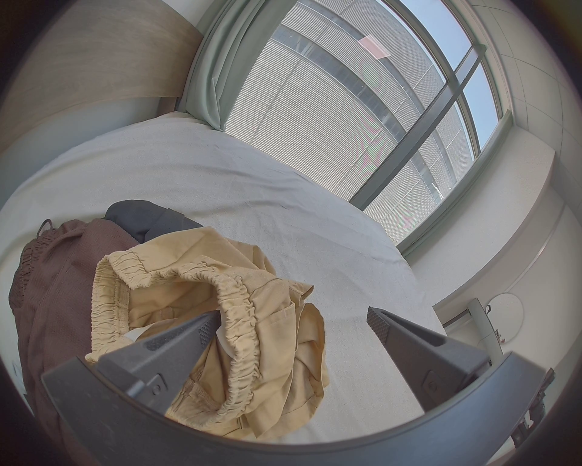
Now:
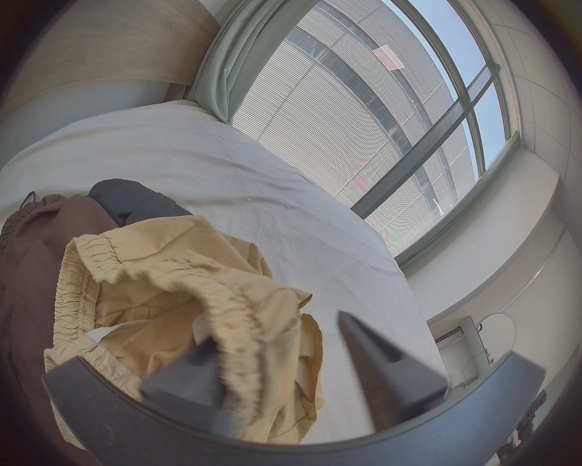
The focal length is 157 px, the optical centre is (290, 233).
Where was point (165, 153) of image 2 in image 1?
[166, 169]
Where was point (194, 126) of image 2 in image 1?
[189, 138]
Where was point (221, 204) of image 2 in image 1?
[224, 212]
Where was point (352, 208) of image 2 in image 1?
[350, 200]
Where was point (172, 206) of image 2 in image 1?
[182, 219]
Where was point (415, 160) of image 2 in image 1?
[410, 146]
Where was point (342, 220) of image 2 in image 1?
[341, 213]
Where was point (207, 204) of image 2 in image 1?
[211, 213]
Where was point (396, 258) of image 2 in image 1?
[398, 246]
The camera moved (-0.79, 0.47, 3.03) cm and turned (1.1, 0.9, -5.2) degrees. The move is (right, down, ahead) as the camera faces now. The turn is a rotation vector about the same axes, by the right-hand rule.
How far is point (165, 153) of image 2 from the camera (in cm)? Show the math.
In image 1: (166, 169)
Lens distortion: too large to triangulate
Depth ≈ 28.2 cm
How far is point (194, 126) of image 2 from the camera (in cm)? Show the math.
In image 1: (189, 138)
Lens distortion: too large to triangulate
Depth ≈ 46.6 cm
